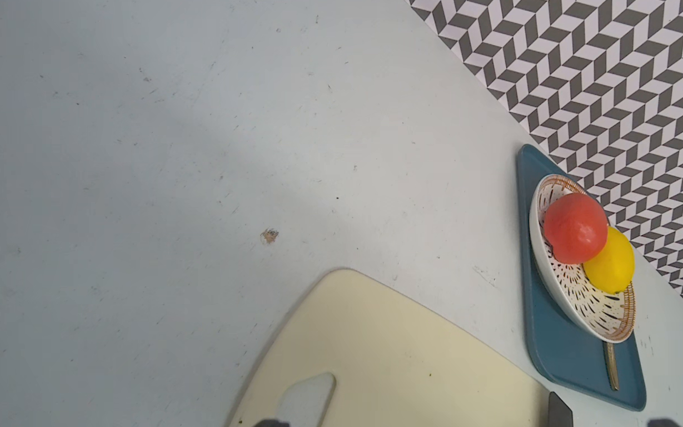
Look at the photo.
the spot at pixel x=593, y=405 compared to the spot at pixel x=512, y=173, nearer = The spot at pixel x=593, y=405
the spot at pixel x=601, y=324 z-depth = 40.7 cm
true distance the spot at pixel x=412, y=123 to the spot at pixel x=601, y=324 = 32.9 cm
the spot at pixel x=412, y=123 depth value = 41.9 cm
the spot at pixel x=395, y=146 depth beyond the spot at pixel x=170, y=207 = 13.4 cm
